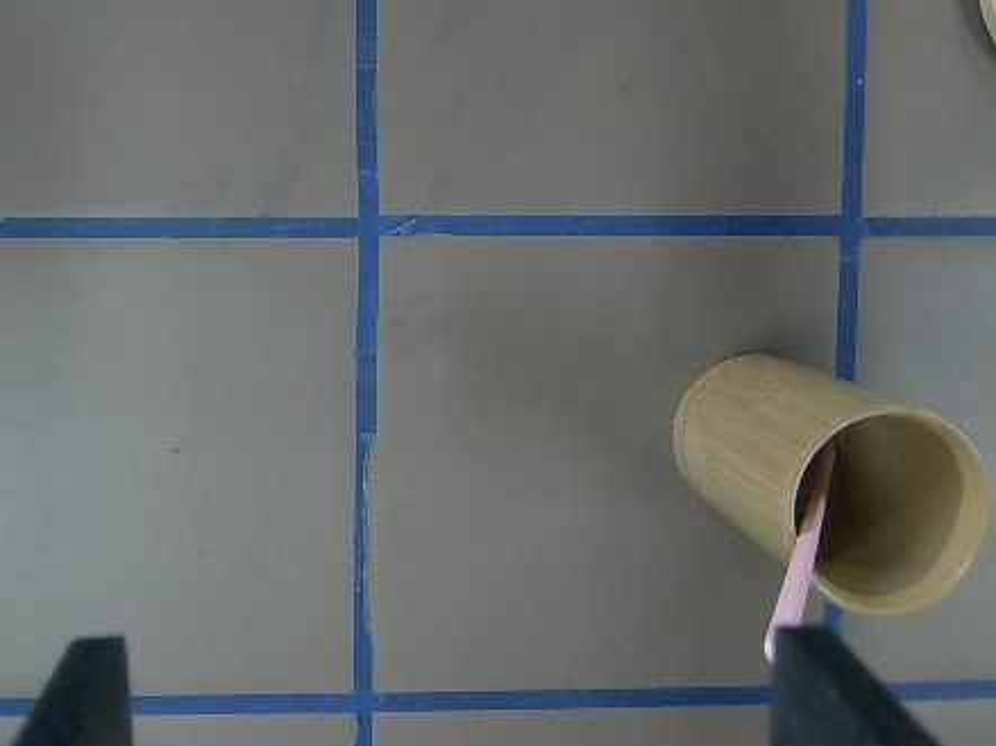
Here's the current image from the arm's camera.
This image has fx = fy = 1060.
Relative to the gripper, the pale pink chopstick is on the right.
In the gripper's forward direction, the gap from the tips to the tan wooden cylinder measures two hundred seventy millimetres.
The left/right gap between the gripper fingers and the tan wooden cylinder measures two hundred twelve millimetres right.
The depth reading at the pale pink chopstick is three hundred forty-three millimetres.
